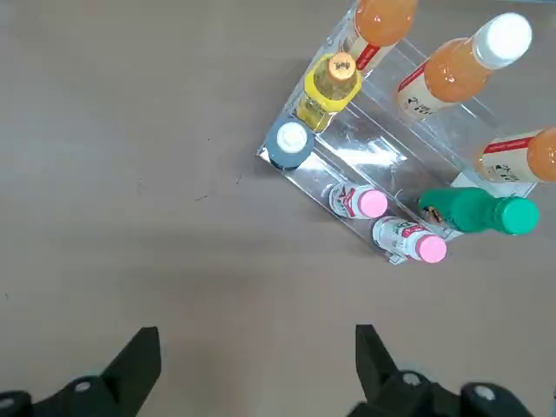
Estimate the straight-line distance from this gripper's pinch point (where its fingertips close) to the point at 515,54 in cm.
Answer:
30.1

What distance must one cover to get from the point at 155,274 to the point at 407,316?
0.520 metres

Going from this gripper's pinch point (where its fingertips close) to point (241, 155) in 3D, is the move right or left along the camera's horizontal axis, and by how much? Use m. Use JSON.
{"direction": "left", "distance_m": 0.066}

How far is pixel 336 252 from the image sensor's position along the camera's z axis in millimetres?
678

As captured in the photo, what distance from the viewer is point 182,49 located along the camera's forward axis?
649 mm

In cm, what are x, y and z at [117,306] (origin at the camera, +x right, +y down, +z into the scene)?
(-32.7, 19.5, 67.7)

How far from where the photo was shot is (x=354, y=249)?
26.70 inches

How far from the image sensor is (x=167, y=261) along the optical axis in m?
0.674

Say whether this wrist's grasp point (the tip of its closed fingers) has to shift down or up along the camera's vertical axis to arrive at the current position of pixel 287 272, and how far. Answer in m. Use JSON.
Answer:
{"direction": "down", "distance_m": 0.071}

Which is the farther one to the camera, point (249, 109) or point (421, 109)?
point (249, 109)

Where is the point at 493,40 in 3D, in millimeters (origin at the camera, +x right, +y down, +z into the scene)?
(178, -140, 276)

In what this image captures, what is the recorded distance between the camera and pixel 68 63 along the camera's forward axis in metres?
0.647

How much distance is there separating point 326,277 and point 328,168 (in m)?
0.218

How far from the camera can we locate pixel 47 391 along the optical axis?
0.684 m

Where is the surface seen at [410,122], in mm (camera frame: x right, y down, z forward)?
(181, -121, 462)

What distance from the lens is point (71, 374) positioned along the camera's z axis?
68.3 centimetres

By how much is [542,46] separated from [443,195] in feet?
1.413

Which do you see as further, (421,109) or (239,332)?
(239,332)

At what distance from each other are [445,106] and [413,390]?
36.9cm

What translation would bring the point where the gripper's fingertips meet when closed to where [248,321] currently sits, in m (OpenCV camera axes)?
(-0.053, 0.171, 0.528)

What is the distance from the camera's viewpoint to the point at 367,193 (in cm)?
47.0

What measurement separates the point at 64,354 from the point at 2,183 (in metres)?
0.365

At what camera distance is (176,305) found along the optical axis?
0.679 meters

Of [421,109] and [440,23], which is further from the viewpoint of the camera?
[440,23]

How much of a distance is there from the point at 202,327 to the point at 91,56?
0.578 m
